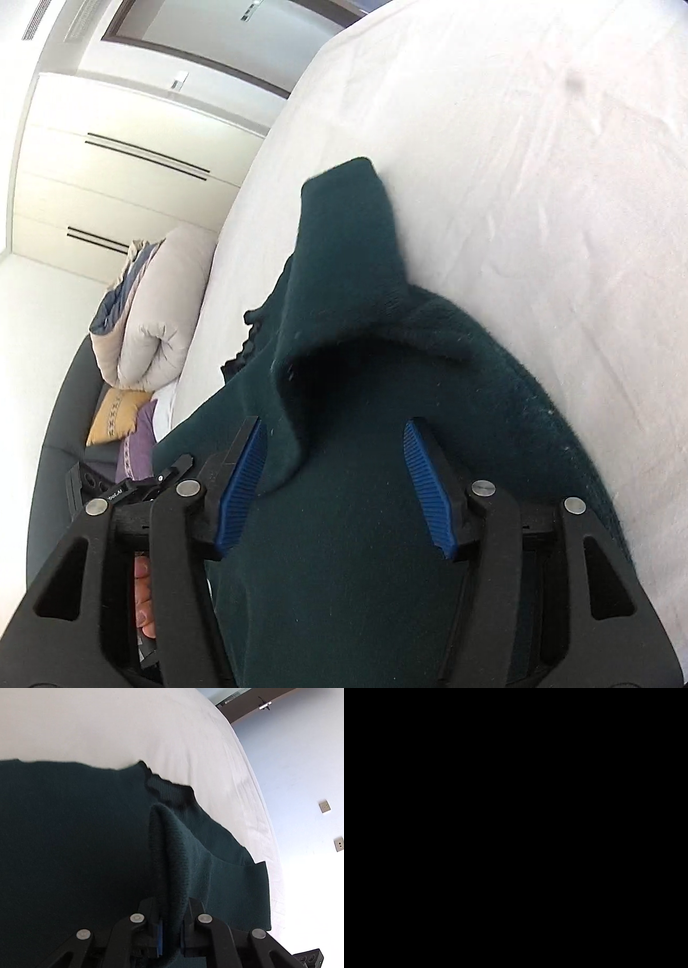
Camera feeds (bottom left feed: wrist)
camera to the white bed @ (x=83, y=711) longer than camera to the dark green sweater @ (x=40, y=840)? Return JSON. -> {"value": true}
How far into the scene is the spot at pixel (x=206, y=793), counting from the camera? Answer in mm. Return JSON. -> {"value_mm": 294}
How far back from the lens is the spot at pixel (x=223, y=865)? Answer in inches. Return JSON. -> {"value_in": 9.0}
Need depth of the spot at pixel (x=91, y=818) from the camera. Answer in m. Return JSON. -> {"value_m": 0.122}
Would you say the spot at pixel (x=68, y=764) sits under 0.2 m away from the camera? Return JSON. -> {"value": true}
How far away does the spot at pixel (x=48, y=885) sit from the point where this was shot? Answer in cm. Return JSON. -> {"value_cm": 8.5}
